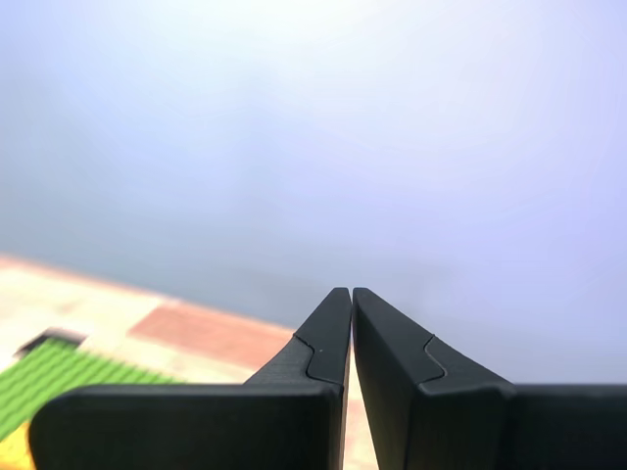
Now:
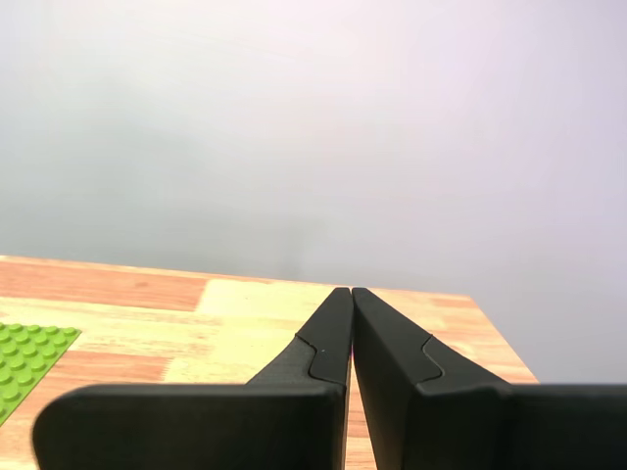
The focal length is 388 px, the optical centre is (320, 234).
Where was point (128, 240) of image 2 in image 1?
[260, 266]
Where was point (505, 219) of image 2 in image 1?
out of view
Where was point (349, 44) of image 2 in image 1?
[495, 92]
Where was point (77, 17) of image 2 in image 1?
[240, 72]
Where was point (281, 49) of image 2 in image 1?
[422, 97]
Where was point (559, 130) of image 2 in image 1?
out of view
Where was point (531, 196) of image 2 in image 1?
out of view
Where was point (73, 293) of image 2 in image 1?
[229, 351]
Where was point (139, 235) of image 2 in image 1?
[270, 262]
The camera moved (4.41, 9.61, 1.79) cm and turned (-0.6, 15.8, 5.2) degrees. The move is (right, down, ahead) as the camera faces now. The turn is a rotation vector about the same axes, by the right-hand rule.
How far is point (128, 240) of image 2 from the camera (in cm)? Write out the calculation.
Match in image 1: (260, 266)
Lens distortion: small
Corrected for the turn = (260, 266) rotated by (0.6, -15.8, -5.2) degrees = (146, 275)
Disparity in y = 275 - 240 = 35 px
Pixels from centre = 275 - 234 = 41 px
Depth = (focal length * move down - pixels from centre * move ahead) / disparity = (388 * 9.61 - 41 * 1.79) / 35 = (3728.68 - 73.39) / 35 = 3655.29 / 35 = 104.4 cm
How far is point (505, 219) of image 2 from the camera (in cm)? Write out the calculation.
Match in image 1: out of view, so can't triangulate
Depth: about 105.5 cm
